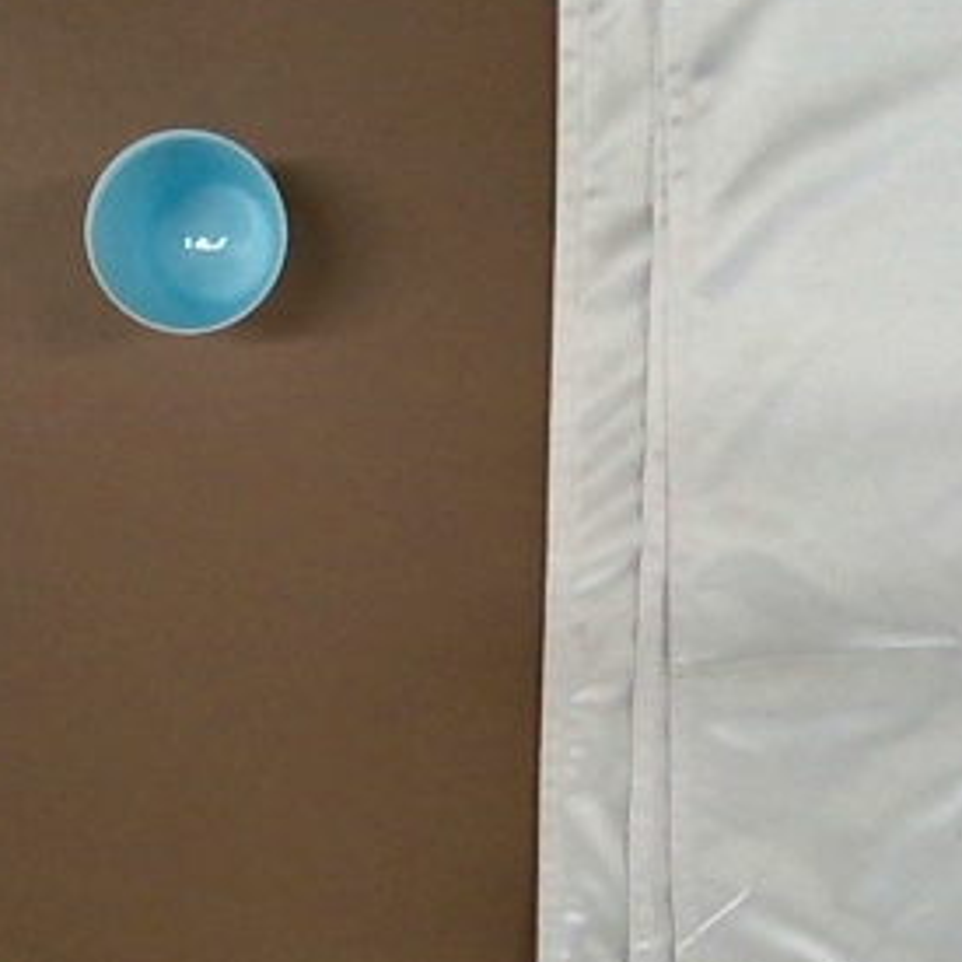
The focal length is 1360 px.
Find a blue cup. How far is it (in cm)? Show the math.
Location: (187, 215)
Edge pixels: (85, 232), (285, 232)
Size in the image = 285 − 85 = 200 px
Actual size ≈ 8.4 cm
Distance from the camera = focal length × actual size ÷ size in the image = 1360 × 8.4 ÷ 200 = 57.1 cm
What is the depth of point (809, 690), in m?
0.608
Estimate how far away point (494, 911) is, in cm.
62.6
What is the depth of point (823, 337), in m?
0.586
